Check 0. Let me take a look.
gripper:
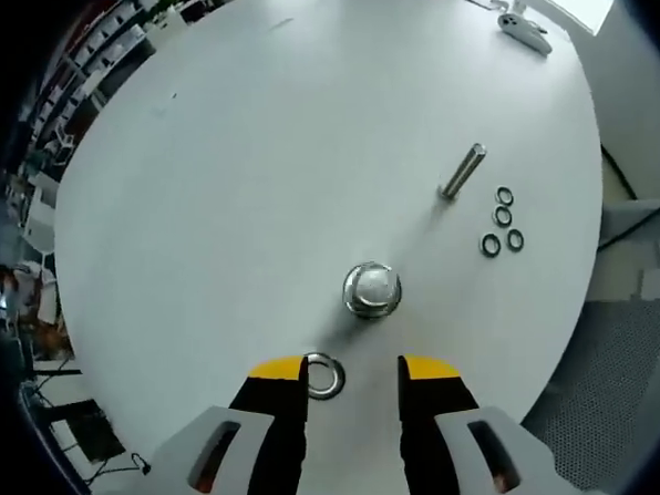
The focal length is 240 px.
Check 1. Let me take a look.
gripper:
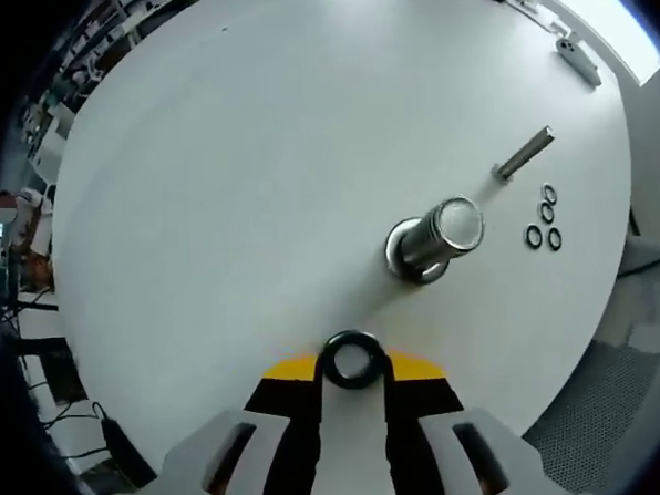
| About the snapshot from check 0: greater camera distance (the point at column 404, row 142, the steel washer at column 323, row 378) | The point at column 404, row 142. |
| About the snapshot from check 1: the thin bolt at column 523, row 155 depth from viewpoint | 10.0 centimetres. |
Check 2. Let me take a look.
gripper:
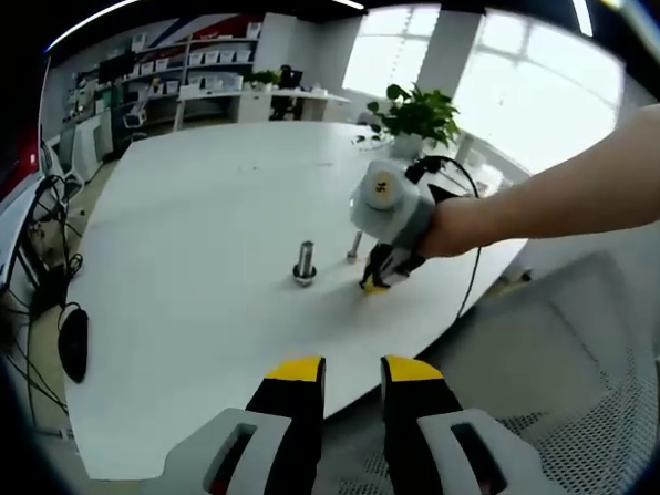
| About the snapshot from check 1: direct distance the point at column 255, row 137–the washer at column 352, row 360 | 16.6 centimetres. |
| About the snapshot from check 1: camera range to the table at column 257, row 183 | 14.9 centimetres. |
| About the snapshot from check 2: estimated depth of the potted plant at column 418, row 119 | 85.2 centimetres. |
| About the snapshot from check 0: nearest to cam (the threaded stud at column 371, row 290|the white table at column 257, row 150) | The threaded stud. |
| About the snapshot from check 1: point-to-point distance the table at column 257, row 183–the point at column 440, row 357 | 16.0 centimetres. |
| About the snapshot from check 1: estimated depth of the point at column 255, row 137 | 15.7 centimetres. |
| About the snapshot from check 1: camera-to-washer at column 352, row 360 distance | 12.3 centimetres. |
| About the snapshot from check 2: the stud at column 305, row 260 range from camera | 31.7 centimetres. |
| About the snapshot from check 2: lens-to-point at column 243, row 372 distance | 22.8 centimetres. |
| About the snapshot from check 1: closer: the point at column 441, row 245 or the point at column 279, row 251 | The point at column 441, row 245. |
